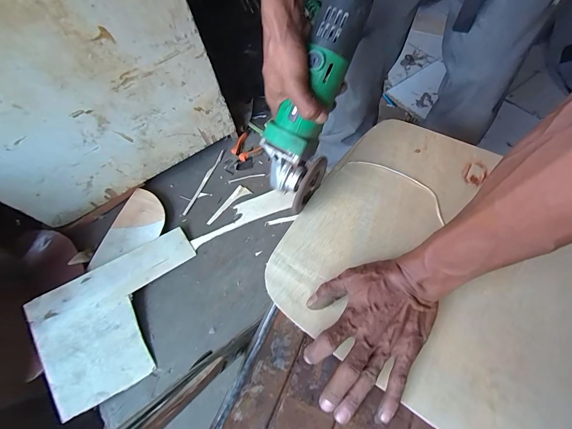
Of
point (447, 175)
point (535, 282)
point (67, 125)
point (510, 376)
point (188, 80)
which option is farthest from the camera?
point (188, 80)

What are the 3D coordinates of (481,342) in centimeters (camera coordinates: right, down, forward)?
(22.0, 14.3, 33.1)

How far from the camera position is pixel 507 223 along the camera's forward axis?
21.6 centimetres

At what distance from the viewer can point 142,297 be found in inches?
31.79

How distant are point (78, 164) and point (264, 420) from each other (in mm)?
770

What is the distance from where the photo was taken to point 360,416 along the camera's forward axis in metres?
0.32

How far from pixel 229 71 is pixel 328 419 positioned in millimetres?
1444

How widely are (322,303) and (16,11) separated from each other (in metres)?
0.70

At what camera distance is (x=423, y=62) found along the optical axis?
44.34 inches

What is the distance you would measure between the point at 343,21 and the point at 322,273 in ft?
0.97

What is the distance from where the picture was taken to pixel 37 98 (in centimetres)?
62.8

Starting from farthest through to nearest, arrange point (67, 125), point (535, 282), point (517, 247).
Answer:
point (67, 125) → point (535, 282) → point (517, 247)

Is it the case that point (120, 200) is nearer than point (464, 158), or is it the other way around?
point (464, 158)

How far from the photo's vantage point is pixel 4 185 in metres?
0.73

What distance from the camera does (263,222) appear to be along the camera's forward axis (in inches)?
35.06

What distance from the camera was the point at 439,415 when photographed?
303 mm

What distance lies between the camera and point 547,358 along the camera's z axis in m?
0.31

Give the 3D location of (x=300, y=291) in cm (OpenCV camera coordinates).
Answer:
(1.9, 9.4, 37.4)

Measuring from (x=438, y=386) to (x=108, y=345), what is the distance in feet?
2.40

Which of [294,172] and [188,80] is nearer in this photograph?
[294,172]

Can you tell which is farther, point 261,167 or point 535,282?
point 261,167

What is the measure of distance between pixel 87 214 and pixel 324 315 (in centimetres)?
85.6

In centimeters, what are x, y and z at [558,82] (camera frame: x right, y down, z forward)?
(94.1, -45.8, 95.4)
